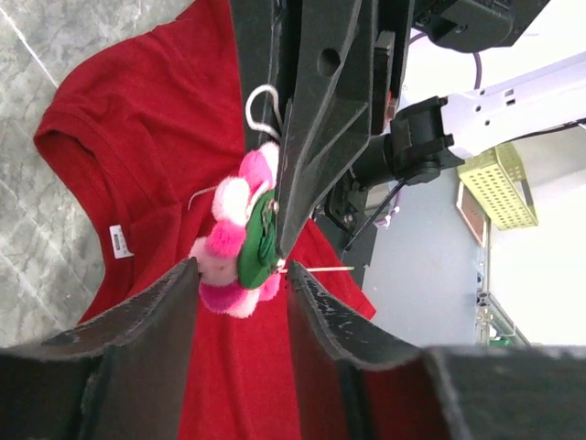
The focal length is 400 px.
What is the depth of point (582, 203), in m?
1.02
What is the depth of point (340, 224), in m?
0.51
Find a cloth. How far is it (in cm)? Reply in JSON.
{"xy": [138, 137], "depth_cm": 32.3}
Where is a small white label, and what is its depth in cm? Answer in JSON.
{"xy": [123, 252], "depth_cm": 30.5}
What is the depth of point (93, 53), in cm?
32.7
